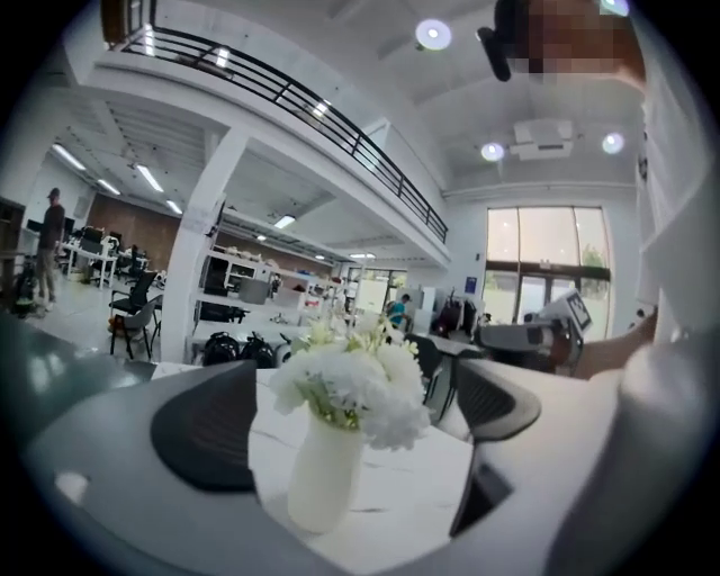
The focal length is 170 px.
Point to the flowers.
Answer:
(354, 378)

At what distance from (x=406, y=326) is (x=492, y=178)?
546.3 centimetres

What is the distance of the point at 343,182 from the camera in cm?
203.6

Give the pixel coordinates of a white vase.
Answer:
[323,473]

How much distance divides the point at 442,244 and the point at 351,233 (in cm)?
246.9

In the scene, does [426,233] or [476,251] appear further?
[476,251]

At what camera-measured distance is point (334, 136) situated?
2.152m

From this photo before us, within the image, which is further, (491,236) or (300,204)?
(491,236)

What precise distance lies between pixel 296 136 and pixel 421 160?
12.076ft

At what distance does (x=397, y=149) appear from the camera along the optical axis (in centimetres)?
325.0

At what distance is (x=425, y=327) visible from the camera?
452.4cm

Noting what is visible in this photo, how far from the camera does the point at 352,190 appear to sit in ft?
7.057

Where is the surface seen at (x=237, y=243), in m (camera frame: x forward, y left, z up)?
(5.103, 4.378, 1.379)

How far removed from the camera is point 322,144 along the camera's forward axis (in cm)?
165.4

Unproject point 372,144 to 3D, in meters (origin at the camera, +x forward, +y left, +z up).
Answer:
(2.501, -0.183, 2.441)

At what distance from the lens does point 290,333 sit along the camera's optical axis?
1.941 metres

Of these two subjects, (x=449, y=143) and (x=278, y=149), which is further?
(x=449, y=143)

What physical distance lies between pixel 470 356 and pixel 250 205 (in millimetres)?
4570

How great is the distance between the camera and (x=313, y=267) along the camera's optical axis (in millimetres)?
6674
